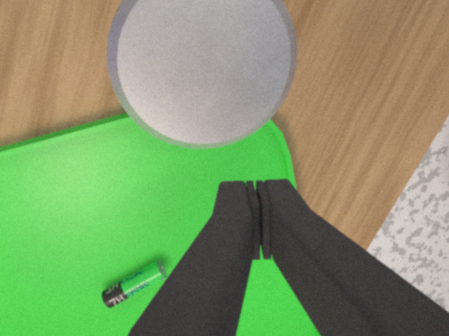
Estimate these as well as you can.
Q1. left or right of the gripper, the tray near (x=68, y=239)?
A1. Pretty sure it's left.

Q2. How far do the arm's fingertips sit from the battery near (x=134, y=284) (mm)?
A2. It's 206 mm.

Q3. Current distance from fingertips to the can near (x=201, y=52) (mm)?
A3. It's 60 mm.

Q4. What's the along-axis gap between the gripper tips and the tray near (x=68, y=239) (mm)?
A4. About 147 mm, forward only.

